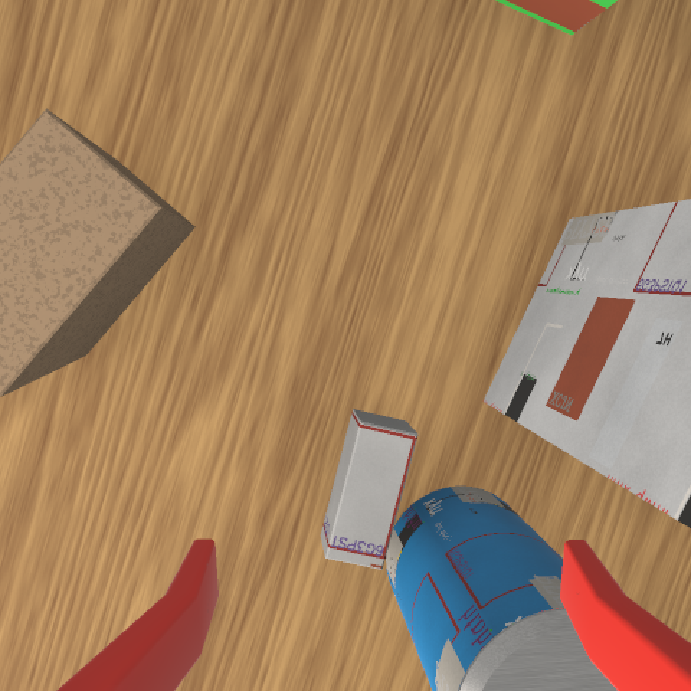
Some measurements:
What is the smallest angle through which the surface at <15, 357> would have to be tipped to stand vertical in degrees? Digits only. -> 90
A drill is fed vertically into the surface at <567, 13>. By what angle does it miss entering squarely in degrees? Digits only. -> 90
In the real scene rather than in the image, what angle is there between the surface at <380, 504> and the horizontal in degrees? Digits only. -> 0
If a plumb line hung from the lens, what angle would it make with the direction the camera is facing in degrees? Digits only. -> 9
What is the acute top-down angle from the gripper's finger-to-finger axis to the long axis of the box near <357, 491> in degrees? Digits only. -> 75
